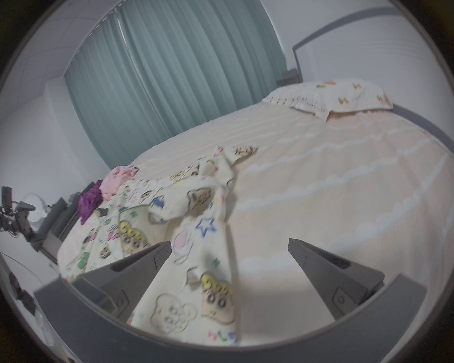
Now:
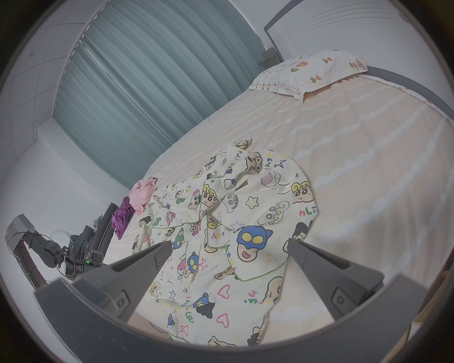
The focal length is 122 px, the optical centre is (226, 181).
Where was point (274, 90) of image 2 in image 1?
[292, 105]
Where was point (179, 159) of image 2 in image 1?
[167, 154]
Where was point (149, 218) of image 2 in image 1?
[107, 210]
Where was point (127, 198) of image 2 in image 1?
[100, 181]
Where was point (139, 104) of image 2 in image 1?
[148, 88]
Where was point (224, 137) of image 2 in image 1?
[222, 140]
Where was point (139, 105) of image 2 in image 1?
[148, 89]
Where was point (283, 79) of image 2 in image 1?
[305, 94]
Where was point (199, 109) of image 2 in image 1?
[205, 110]
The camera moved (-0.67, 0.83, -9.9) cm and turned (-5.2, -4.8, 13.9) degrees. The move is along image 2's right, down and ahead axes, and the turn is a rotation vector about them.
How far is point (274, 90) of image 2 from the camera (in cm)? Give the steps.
In image 1: (292, 105)
Lens distortion: too large to triangulate
Depth by eye: about 48.2 cm
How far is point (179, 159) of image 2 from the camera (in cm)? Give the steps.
In image 1: (167, 154)
Lens distortion: small
Without the rotation = (167, 154) rotated by (5.2, 4.8, -13.9) degrees = (172, 157)
Disparity in x = 172 - 179 = -7 px, too small to triangulate
Depth by eye: about 71.1 cm
